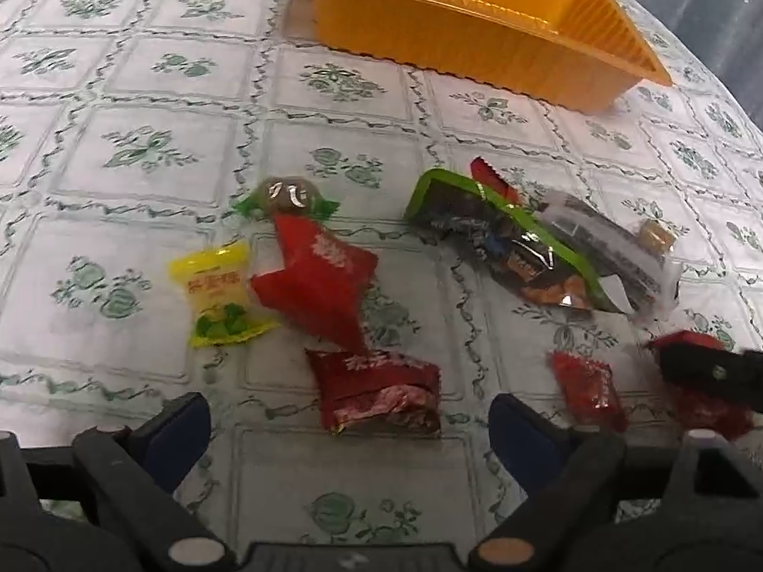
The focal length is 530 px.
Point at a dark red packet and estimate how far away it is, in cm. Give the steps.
Pixel: (377, 392)
Opposite edges: (372, 422), (373, 350)
Size in pixels = √((373 − 372)² + (422 − 350)²) = 72 px
True size ≈ 2.5 cm
Depth = focal length × true size ÷ size in pixels = 530 × 2.5 ÷ 72 = 18.4 cm
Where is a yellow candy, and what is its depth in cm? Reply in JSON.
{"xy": [218, 293], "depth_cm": 19.2}
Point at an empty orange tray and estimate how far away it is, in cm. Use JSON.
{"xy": [614, 37], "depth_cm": 37.0}
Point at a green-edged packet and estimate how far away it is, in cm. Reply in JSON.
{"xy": [508, 241], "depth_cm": 22.0}
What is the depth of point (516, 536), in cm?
6.4
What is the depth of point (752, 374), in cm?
13.2
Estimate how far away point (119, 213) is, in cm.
21.9
